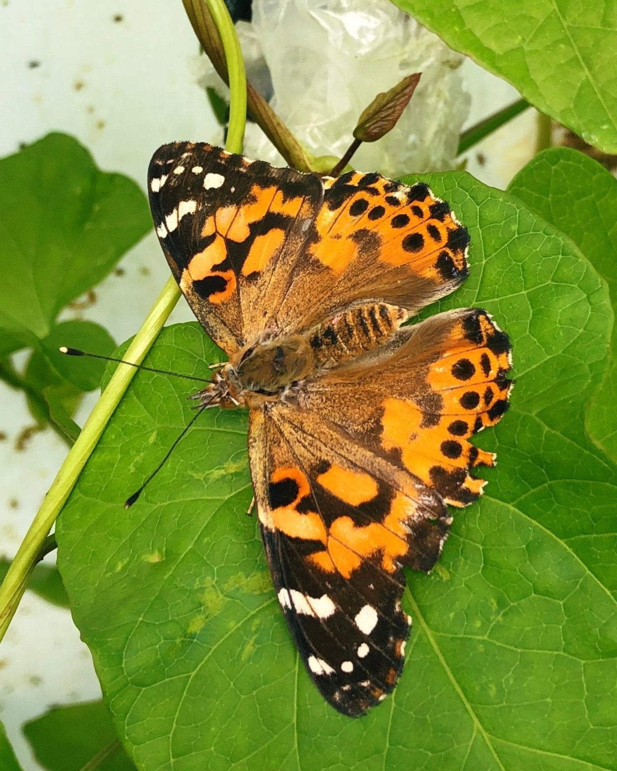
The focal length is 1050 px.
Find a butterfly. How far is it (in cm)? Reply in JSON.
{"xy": [337, 385], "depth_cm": 10.4}
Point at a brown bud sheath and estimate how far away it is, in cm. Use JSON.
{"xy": [385, 110], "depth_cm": 10.1}
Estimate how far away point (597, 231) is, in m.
0.11
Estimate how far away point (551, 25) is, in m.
0.08
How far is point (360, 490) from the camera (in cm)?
9.3
